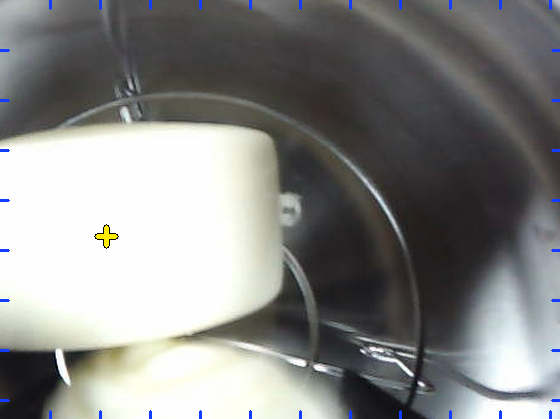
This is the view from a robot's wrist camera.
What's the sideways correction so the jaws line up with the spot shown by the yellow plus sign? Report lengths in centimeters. left by 1.5 centimeters
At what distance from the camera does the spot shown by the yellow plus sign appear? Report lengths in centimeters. 8.4 centimeters
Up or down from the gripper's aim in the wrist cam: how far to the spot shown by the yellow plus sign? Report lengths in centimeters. up by 4.5 centimeters
